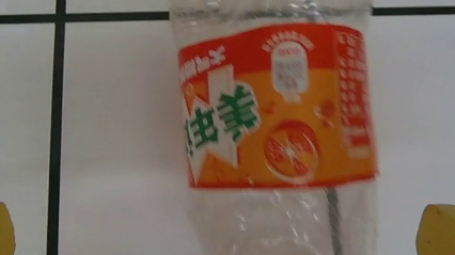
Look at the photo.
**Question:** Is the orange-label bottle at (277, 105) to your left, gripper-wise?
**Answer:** Nope

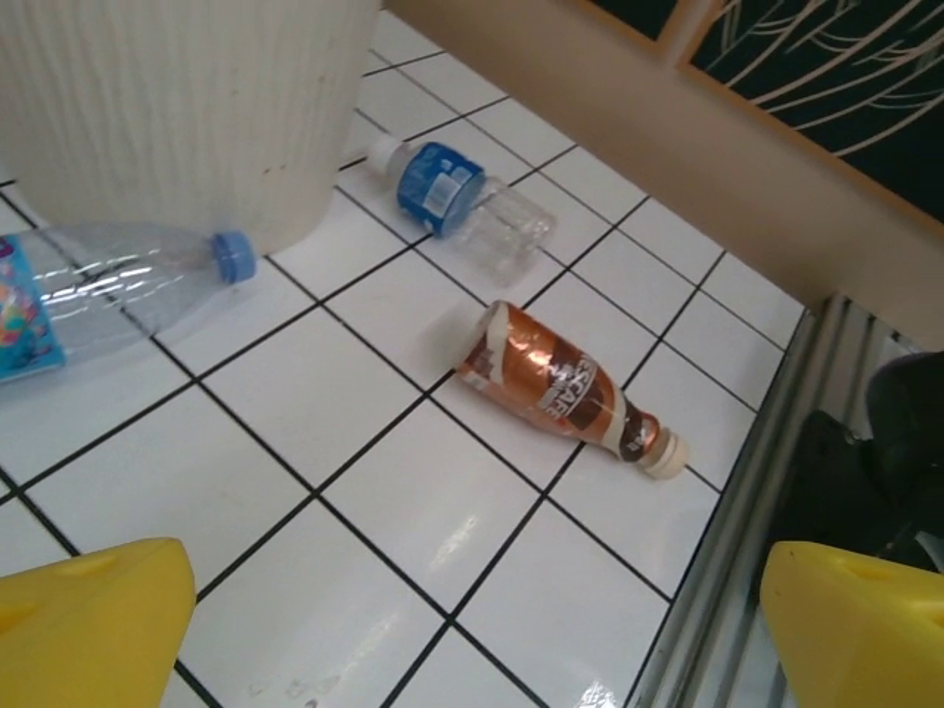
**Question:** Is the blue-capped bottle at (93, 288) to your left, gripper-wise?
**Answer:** Yep

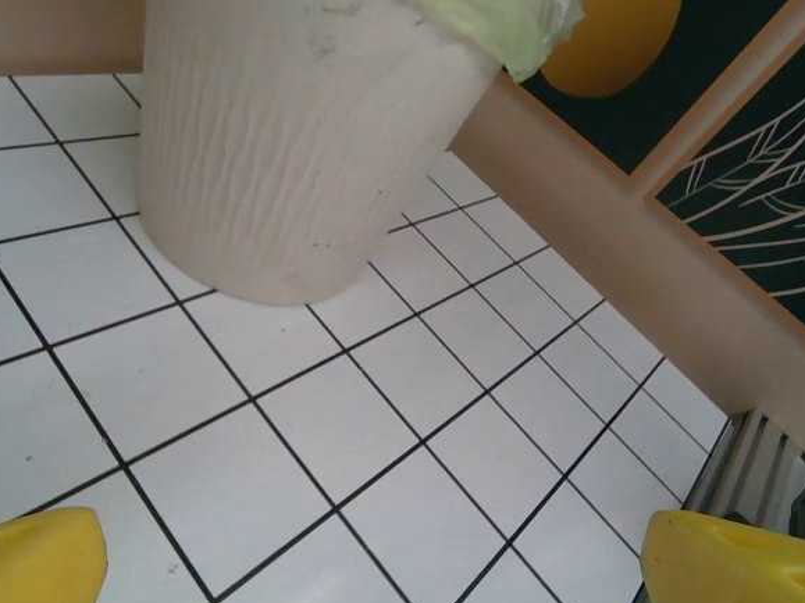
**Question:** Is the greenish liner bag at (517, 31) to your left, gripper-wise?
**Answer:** Nope

